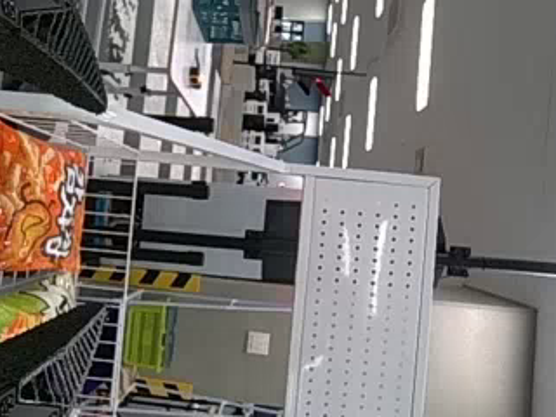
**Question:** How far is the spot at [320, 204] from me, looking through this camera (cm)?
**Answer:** 54 centimeters

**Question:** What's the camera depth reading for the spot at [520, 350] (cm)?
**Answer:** 219 centimeters

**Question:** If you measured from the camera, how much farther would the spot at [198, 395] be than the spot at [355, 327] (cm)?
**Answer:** 166 centimeters

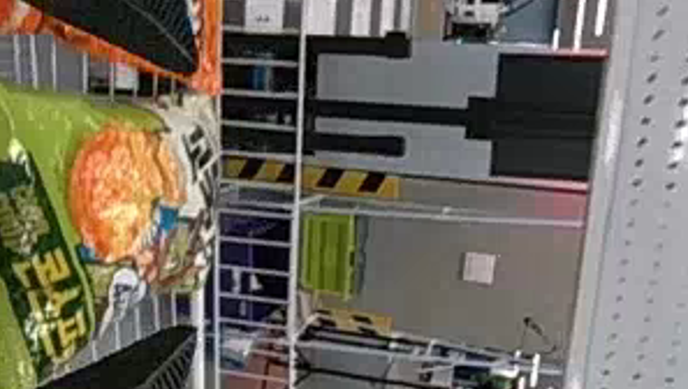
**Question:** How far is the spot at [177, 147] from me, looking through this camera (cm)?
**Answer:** 34 centimeters

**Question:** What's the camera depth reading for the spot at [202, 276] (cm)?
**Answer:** 40 centimeters

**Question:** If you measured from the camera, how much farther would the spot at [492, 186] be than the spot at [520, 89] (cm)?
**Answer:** 77 centimeters

